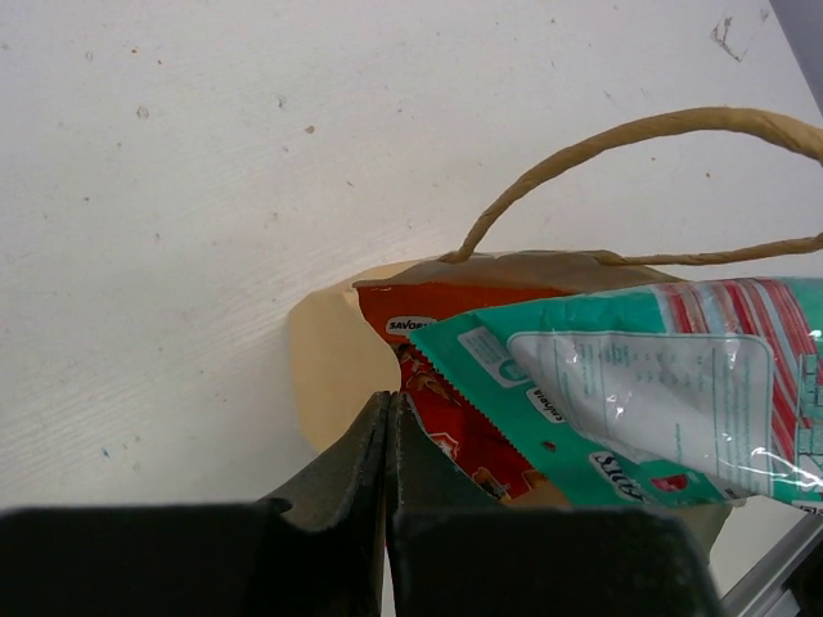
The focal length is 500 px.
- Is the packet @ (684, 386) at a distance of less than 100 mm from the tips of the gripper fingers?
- yes
